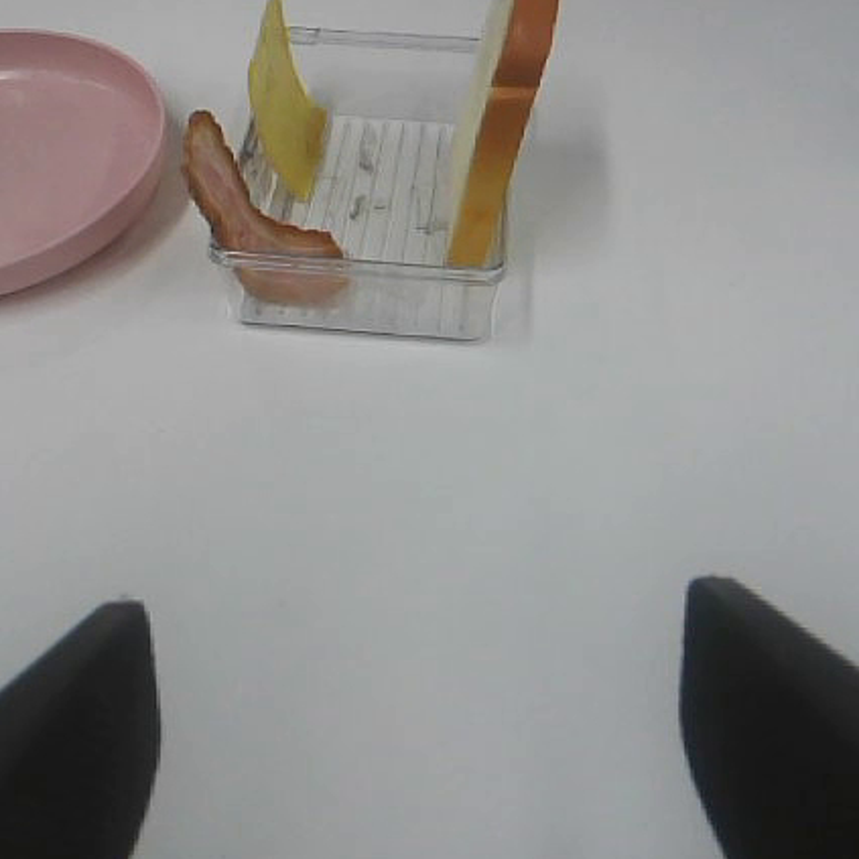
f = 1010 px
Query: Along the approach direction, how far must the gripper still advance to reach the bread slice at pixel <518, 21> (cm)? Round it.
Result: In the gripper's forward direction, the gap from the tips to the bread slice at pixel <518, 21> measures 34cm.
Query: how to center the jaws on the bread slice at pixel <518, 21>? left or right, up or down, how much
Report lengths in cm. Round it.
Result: The end effector points straight at the bread slice at pixel <518, 21> after shifting 5cm right and 7cm up.
